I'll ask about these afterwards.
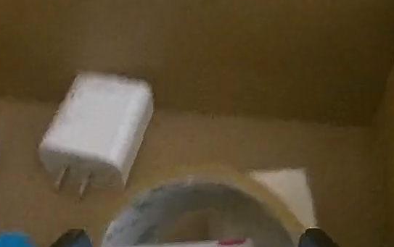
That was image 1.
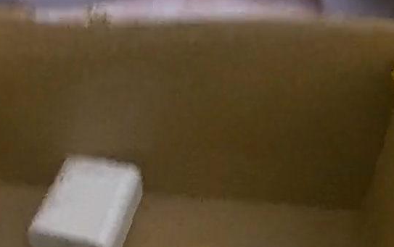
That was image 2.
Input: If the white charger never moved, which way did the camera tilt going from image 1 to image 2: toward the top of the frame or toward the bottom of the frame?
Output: toward the top of the frame
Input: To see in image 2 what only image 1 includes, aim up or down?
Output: down
